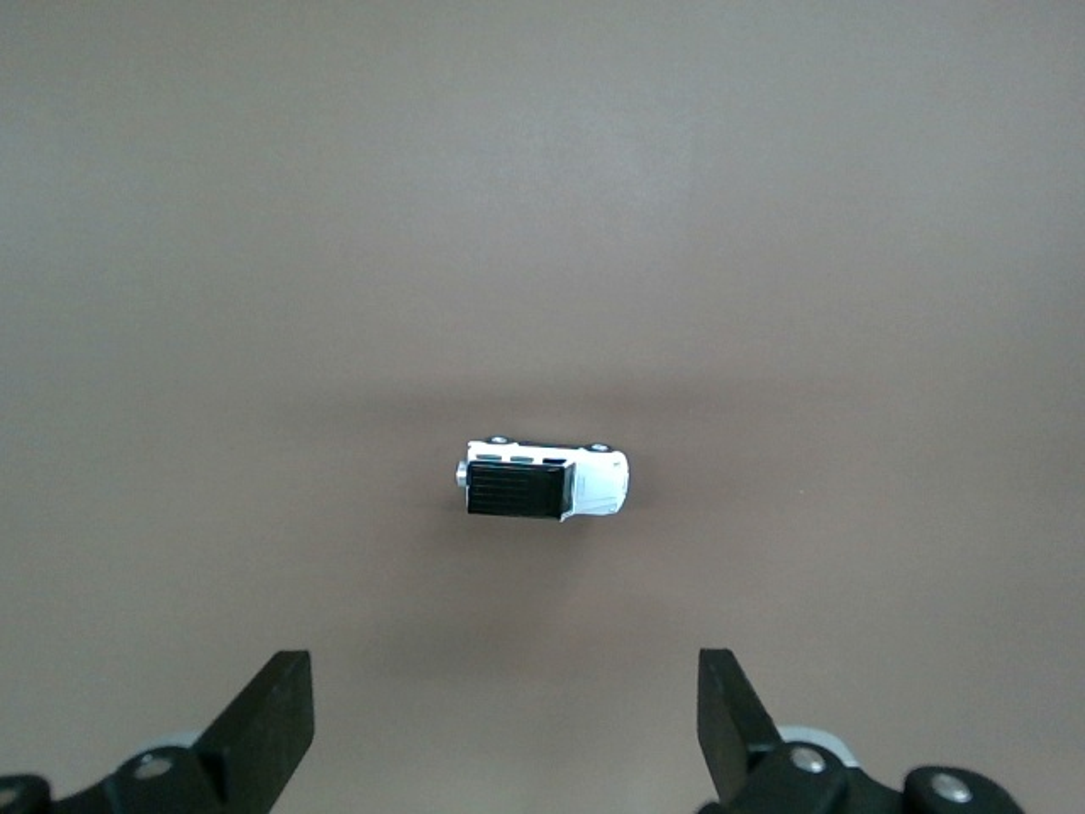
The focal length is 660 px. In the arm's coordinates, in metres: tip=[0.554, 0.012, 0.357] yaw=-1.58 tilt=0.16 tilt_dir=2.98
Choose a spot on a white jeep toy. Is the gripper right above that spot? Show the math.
White jeep toy: pixel (514, 479)
Where the gripper would land: (546, 378)
Error right in the picture ≈ -0.023 m
Error up in the picture ≈ -0.065 m
Picture right, in the arm's axes = (cos(yaw), sin(yaw)) = (cos(-1.58), sin(-1.58)) = (-0.009, -1.000)
Picture up, in the arm's axes = (-sin(yaw), cos(yaw)) = (1.000, -0.009)
Move = error right * picture right + error up * picture up = -0.023 * (-0.009, -1.000) + (-0.065) * (1.000, -0.009) = (-0.065, 0.024) m
Goal = tip + move = (0.554, 0.012) + (-0.065, 0.024) = (0.489, 0.036) m
Length of the move = sqrt((-0.065)^2 + 0.024^2) = 0.069 m
Lined up (within 0.02 m)? 0.069 >= 0.02, so no
